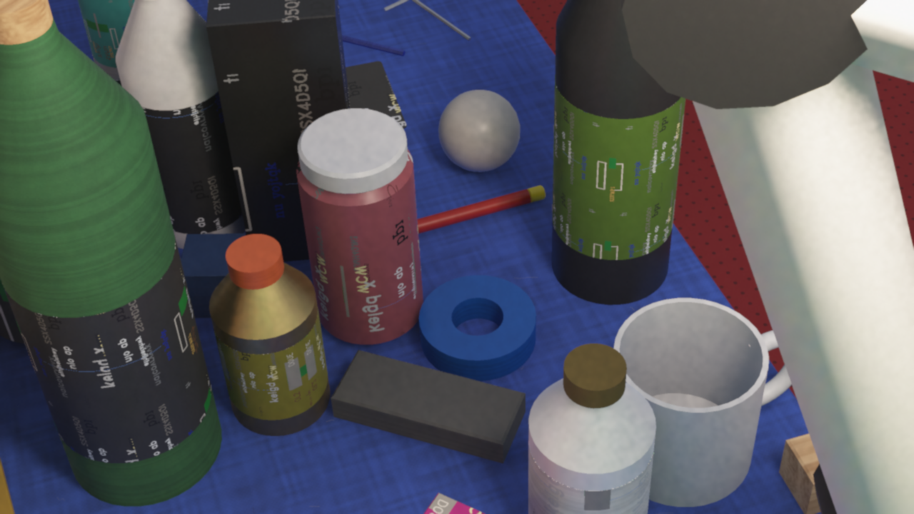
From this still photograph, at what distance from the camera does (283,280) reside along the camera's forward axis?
2.487 feet

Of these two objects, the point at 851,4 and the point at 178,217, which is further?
the point at 178,217

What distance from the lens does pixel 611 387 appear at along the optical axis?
2.137 feet

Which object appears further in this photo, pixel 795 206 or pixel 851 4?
pixel 795 206

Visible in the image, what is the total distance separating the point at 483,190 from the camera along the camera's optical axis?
3.156 feet

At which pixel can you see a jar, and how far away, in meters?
(360, 225), 0.785 meters

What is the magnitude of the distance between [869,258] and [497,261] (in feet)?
1.590

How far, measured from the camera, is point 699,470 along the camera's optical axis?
2.442ft

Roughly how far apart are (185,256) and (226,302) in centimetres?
12.2

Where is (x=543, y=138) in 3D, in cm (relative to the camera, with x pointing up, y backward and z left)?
(8.6, -100.1, -6.3)

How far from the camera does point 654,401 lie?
0.716 m

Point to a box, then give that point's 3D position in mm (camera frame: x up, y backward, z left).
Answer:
(275, 101), at (93, -825, 108)

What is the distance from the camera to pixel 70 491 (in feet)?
2.591

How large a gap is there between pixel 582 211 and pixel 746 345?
134 mm

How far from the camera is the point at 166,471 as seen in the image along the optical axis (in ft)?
2.518

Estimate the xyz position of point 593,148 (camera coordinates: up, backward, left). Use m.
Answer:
(0.062, -0.795, -0.078)

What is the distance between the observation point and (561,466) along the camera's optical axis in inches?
26.44

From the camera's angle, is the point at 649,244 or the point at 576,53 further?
the point at 649,244

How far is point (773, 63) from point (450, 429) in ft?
1.491
